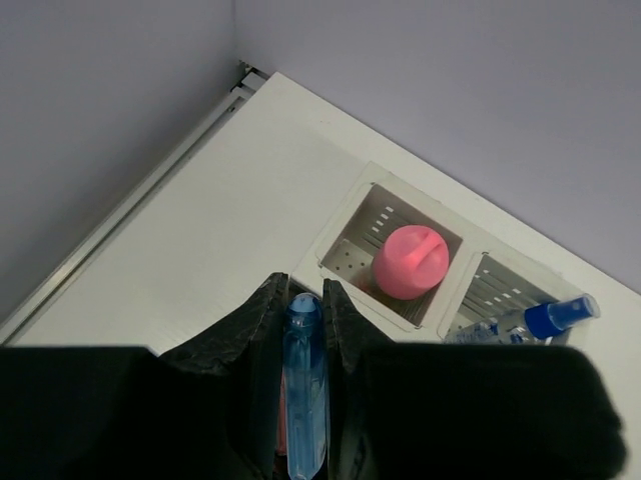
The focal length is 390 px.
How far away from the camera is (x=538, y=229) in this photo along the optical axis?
0.441m

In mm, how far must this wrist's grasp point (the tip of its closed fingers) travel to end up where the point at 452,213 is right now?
168

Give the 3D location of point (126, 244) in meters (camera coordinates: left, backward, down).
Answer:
(0.181, -0.365, 0.001)

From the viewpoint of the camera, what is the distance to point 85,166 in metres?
0.348

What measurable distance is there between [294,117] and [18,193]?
0.897 ft

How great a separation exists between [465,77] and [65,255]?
40.8 centimetres

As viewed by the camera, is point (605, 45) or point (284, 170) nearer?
point (605, 45)

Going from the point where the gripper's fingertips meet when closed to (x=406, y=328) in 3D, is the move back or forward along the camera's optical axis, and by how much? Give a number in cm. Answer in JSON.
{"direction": "forward", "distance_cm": 9.1}

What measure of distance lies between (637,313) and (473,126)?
276mm

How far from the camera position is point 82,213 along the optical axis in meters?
0.374

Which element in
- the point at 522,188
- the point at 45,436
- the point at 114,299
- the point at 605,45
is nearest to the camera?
the point at 45,436

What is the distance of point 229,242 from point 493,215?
0.290 metres

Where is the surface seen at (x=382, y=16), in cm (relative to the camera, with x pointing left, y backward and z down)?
(-5.4, -34.5, -20.1)

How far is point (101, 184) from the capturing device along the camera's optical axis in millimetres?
379

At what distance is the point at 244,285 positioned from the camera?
1.207 ft

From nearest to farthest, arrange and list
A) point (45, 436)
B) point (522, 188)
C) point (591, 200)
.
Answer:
point (45, 436), point (591, 200), point (522, 188)

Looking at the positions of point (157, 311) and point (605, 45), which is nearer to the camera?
point (605, 45)

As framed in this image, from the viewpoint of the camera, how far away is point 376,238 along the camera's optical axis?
335mm

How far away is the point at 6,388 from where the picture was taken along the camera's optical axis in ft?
0.107

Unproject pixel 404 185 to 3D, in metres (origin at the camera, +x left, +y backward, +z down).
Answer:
(-0.060, -0.282, -0.042)

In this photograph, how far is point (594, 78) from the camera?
0.962 ft

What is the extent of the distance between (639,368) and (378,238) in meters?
0.316

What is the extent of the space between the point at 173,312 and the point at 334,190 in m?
0.200

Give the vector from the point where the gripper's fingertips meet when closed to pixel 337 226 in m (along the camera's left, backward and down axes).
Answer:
(-0.017, -0.112, -0.028)

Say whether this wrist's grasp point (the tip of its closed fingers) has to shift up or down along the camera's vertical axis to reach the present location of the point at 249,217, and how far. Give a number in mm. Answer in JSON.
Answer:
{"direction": "up", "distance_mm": 43}

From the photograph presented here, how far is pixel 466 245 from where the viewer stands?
10.67 inches

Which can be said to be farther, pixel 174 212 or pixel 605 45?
pixel 174 212
